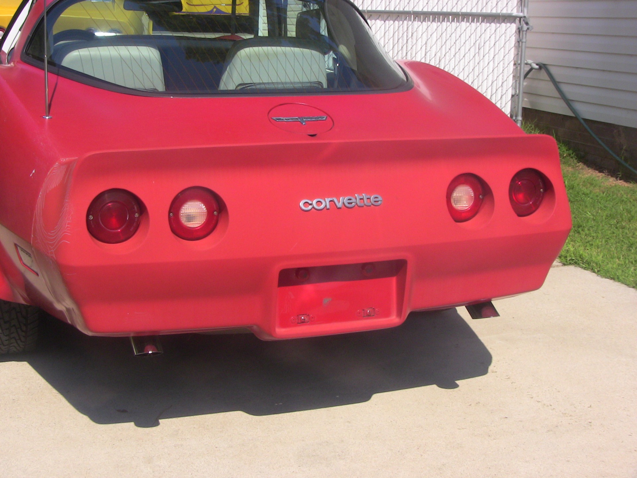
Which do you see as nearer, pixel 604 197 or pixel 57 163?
pixel 57 163

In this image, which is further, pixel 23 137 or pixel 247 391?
pixel 247 391

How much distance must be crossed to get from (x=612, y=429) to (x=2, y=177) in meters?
2.44

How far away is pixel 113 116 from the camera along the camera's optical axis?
2.42 metres

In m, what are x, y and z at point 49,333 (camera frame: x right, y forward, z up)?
(-1.34, 3.38, -0.47)

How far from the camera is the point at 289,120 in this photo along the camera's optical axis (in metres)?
2.50

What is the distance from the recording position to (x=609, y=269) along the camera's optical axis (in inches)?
168

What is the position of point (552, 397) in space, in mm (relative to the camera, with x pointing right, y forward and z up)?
(975, 2820, -660)

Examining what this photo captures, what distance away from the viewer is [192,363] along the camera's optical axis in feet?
10.2

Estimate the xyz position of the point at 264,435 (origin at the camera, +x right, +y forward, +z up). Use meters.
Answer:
(-0.20, 2.54, -0.74)

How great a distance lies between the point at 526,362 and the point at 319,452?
121 cm

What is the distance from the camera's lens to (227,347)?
326cm

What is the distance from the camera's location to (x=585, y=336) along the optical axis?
3406 mm

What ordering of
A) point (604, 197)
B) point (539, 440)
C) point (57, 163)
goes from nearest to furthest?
point (57, 163) < point (539, 440) < point (604, 197)

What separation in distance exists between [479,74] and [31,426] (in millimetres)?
5272

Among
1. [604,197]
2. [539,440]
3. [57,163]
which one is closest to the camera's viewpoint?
[57,163]

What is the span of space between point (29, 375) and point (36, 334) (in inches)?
7.4

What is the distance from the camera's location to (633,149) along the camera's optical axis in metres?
6.63

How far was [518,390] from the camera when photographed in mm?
2887

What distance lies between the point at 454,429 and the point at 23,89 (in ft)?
6.92

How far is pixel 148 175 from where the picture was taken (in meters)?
2.07

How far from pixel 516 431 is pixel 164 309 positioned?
1402 millimetres
